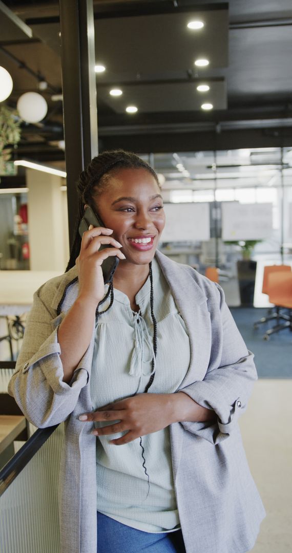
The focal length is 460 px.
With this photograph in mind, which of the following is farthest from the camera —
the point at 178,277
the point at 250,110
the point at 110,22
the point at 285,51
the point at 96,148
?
the point at 250,110

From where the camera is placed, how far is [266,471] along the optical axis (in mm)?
3518

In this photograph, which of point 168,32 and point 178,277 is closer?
point 178,277

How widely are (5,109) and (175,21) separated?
3.33 meters

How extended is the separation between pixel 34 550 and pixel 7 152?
5014 mm

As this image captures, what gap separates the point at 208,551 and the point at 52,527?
17.8 inches

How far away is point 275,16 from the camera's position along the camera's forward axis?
14.8 ft

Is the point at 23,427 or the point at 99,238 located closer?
the point at 99,238

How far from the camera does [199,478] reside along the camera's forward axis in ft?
4.28

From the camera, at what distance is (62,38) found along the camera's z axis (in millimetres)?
1766

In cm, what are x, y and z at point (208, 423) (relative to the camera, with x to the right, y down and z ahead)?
(18, 43, 136)

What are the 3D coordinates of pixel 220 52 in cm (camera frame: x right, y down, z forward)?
(65, -197, 409)

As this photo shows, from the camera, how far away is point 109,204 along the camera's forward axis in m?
1.32

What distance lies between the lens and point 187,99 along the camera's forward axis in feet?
19.3

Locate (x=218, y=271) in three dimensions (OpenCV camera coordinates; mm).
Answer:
(1291, -96, 8273)

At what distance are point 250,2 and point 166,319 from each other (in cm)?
391

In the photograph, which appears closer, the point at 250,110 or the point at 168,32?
the point at 168,32

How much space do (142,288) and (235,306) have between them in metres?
7.19

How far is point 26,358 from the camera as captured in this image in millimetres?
1248

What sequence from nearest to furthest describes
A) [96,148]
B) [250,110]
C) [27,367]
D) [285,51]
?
[27,367] → [96,148] → [285,51] → [250,110]

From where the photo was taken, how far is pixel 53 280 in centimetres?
140

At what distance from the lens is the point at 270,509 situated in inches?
122

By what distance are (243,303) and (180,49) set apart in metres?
5.29
